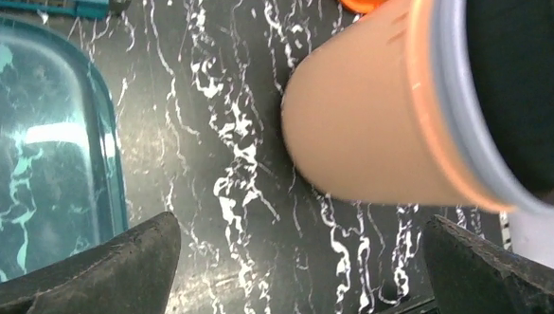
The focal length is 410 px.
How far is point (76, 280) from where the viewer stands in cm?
8.7

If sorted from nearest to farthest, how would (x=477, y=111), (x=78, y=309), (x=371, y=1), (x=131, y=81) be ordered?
(x=78, y=309) → (x=477, y=111) → (x=131, y=81) → (x=371, y=1)

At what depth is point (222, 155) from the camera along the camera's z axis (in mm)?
471

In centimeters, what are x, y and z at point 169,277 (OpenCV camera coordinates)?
(-3.6, 4.1, 14.2)

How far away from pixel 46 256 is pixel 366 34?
34.5 centimetres

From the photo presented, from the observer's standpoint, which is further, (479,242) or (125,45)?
(125,45)

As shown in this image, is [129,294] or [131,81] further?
[131,81]

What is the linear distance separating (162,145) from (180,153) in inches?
0.80

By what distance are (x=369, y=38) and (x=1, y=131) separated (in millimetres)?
328

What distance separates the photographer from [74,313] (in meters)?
0.08

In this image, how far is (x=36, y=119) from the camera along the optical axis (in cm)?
38.7

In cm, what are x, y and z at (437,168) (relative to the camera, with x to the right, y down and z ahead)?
(11.8, 0.8, 29.2)

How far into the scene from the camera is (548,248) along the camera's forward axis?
72.4 cm

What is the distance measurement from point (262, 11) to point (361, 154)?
0.826 feet

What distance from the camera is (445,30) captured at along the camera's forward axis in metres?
0.26

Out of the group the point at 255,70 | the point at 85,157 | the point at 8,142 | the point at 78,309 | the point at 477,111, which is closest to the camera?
the point at 78,309

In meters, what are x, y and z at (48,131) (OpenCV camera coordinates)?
(-0.208, -0.023, 0.391)

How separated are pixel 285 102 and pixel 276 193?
0.357ft

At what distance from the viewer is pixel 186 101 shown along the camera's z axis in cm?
45.8

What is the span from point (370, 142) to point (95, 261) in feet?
0.92

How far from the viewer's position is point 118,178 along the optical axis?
0.41 meters

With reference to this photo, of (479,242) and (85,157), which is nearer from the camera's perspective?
(479,242)

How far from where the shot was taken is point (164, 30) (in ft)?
1.49
